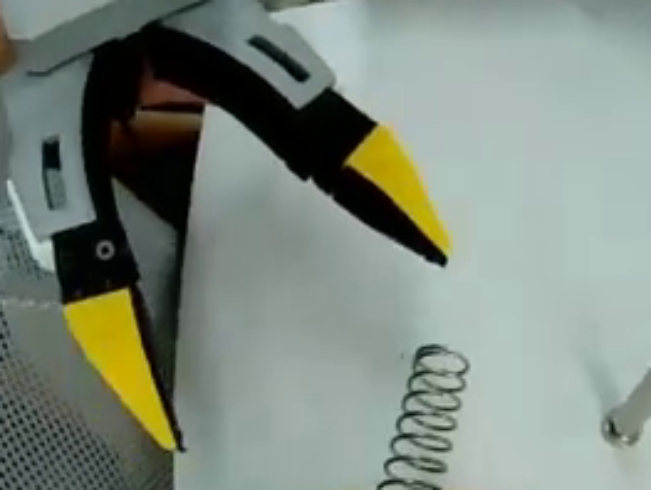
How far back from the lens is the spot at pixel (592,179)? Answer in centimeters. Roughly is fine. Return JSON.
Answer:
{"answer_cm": 26}
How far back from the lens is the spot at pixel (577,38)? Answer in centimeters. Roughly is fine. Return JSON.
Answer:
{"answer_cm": 37}
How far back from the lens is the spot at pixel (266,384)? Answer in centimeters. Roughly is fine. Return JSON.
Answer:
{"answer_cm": 22}
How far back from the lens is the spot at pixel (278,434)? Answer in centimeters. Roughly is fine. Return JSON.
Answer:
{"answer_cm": 20}
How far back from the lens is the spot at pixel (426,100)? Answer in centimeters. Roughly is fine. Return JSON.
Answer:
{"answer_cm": 34}
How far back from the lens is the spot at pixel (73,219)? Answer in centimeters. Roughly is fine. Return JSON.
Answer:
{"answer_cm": 14}
